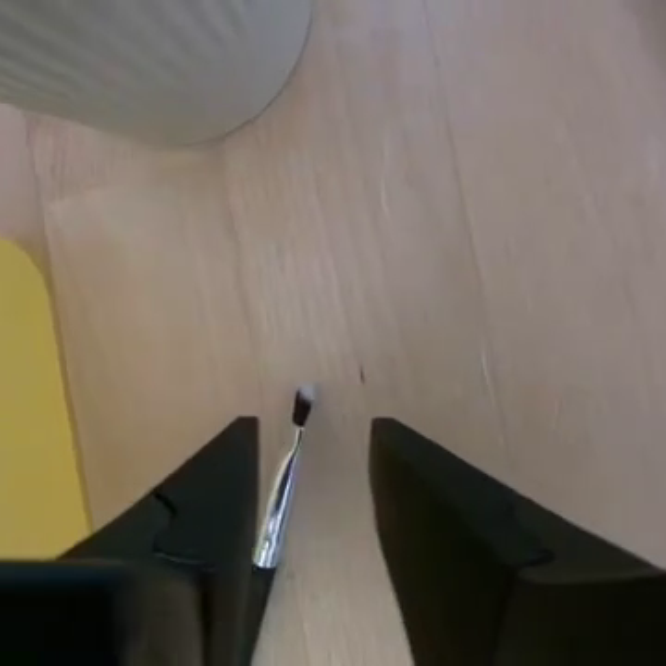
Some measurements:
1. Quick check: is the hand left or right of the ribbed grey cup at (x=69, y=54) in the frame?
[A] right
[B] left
A
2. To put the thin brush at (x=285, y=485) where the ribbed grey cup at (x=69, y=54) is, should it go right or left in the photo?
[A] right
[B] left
B
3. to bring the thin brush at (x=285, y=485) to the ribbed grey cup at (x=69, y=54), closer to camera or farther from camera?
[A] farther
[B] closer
B
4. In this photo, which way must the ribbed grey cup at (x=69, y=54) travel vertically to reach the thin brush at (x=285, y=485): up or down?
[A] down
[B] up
A
